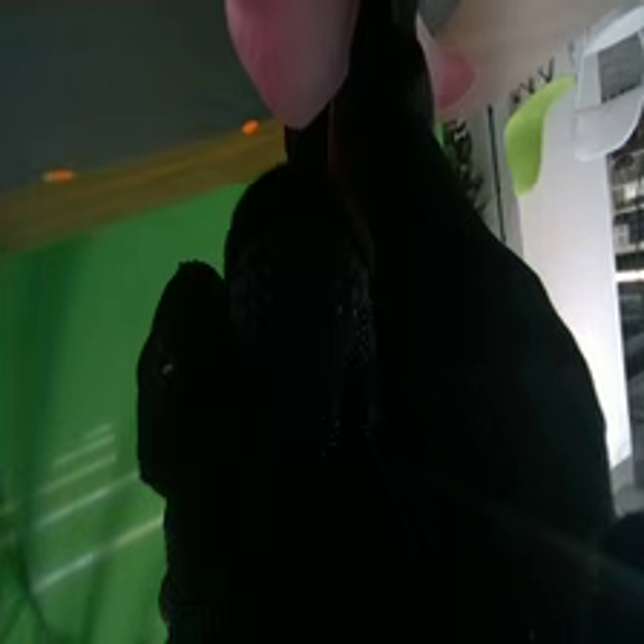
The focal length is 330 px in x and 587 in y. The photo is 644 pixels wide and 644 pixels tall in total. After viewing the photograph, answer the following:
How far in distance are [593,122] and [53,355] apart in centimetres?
267.4

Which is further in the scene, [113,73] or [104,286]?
[104,286]

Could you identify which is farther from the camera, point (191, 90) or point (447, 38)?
point (447, 38)

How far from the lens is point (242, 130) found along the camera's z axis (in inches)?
11.45

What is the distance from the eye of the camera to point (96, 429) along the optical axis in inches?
44.24

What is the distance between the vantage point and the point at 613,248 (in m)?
3.000

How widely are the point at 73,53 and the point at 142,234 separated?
1.105 m

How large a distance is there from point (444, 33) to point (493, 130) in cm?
266.4

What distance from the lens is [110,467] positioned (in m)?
1.144

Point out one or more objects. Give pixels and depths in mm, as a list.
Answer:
- green leaf (536, 133): 2553 mm

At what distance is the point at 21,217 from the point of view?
0.910 feet

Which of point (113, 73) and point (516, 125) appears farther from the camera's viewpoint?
point (516, 125)

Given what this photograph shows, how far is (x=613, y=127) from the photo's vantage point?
1.842 metres

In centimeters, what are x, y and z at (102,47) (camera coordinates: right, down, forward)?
(-11.5, -7.9, 16.6)

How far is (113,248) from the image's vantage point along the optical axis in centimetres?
110.5

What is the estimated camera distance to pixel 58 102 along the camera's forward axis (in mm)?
185

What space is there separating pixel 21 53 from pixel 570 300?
3.450m

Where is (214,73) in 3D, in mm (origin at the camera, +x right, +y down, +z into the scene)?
(-74, -92, 215)
